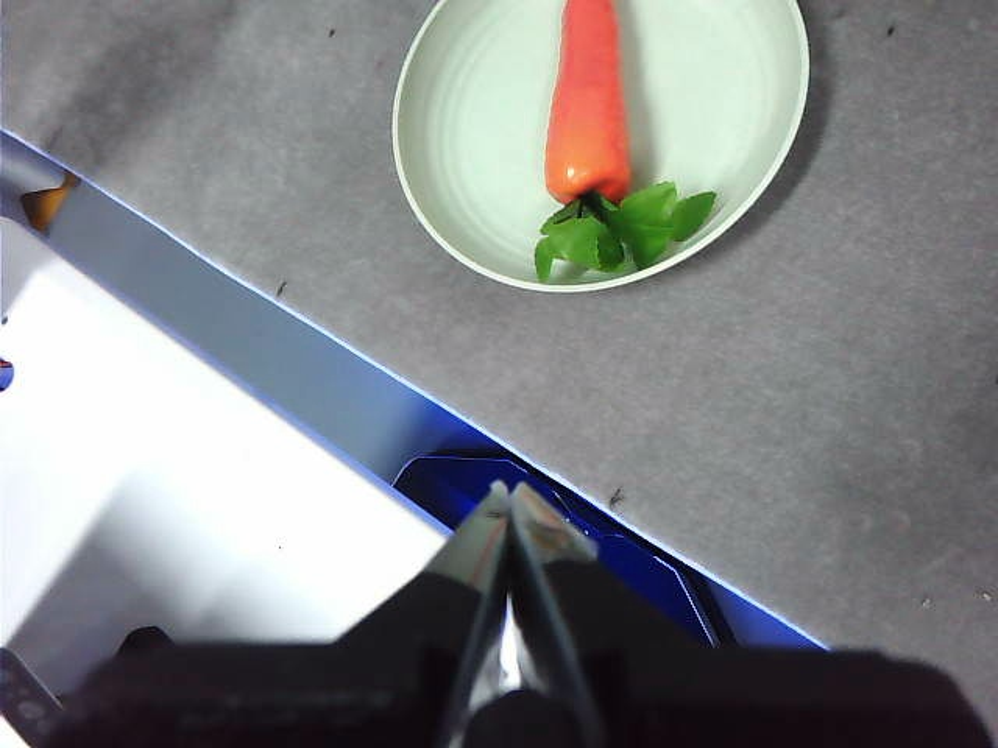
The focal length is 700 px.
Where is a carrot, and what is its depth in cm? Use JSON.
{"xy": [587, 159], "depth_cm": 31.1}
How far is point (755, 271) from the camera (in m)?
0.319
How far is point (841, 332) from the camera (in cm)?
30.3
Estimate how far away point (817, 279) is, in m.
0.310
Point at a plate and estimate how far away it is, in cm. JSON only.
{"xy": [714, 70], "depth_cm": 33.9}
